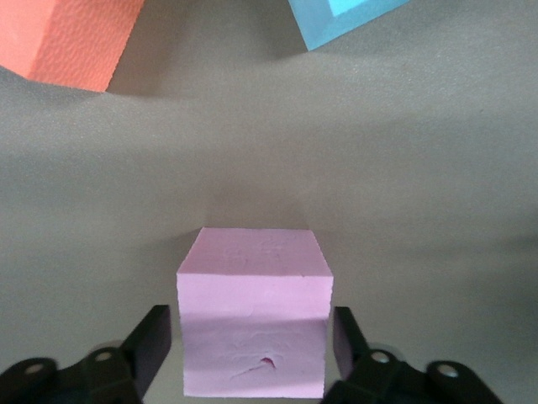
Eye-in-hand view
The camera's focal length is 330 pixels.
Dragging a cursor across the photo from the left edge to the right edge, which would it pass first, the orange block located at column 64, row 42 or the light blue block located at column 324, row 20? Format: JSON

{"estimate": "the orange block"}

If the light blue block located at column 324, row 20 were in the middle of the frame, which direction, right or left, would the camera turn to put the orange block located at column 64, row 42 there instead? Format: JSON

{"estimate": "left"}

If rows were numbered upward starting from the bottom edge, which of the light blue block located at column 324, row 20 or the pink block located at column 255, row 288 would be in a lower-numbered row? Format: JSON

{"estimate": "the pink block"}

